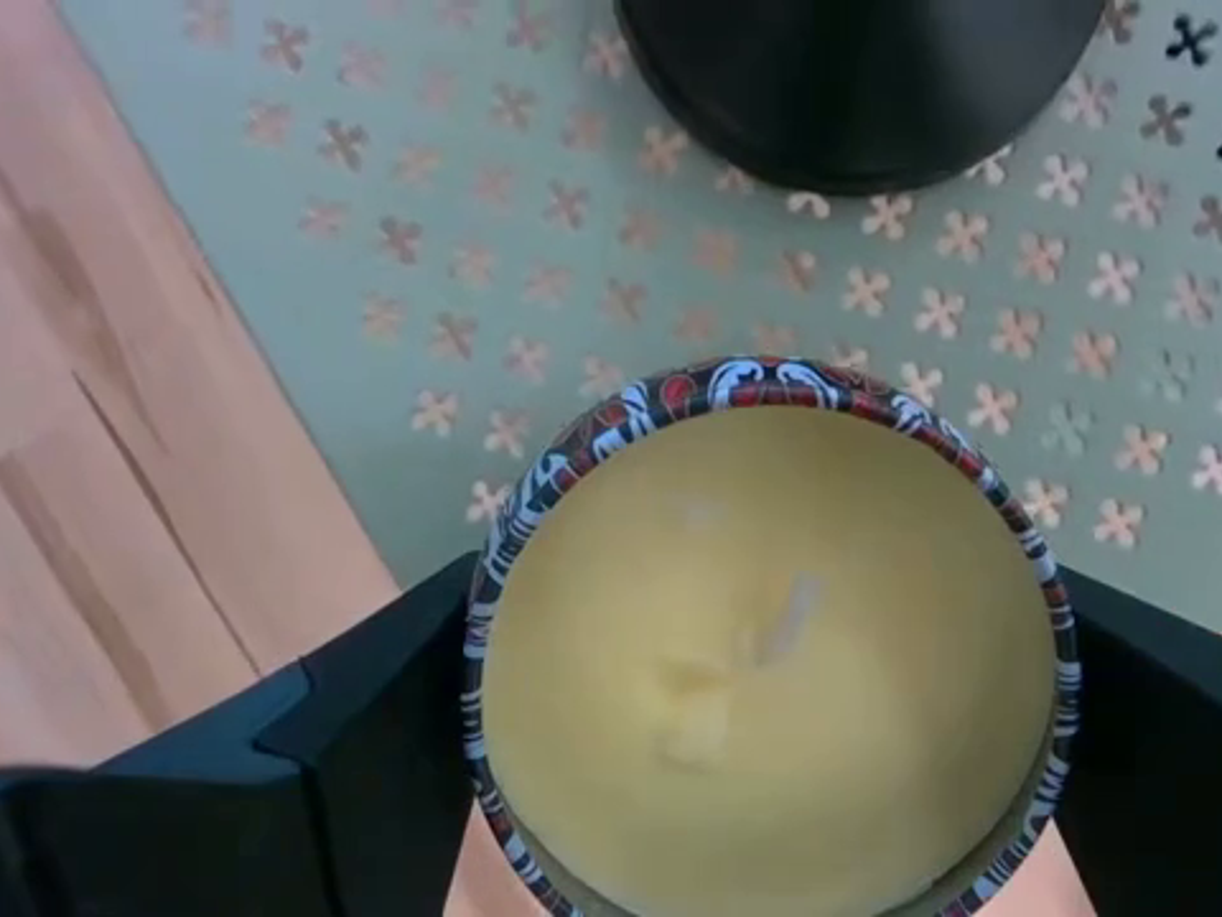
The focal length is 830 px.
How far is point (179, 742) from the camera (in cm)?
6.1
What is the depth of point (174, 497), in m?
0.281
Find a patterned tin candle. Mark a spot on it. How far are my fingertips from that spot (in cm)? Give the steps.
Where the fingertips would meet: at (764, 596), depth ≈ 10.9 cm
Patterned tin candle: at (770, 701), depth ≈ 9.1 cm
Forward = object depth - fingertip depth = 9.1 - 10.9 = -1.8 cm
Right of the fingertips ≈ -0.1 cm
Down from the fingertips ≈ 0.9 cm
Distance = sqrt(forward^2 + right^2 + down^2) = sqrt((-1.8)^2 + (-0.1)^2 + 0.9^2) = 2.0 cm
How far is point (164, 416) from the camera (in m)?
0.278
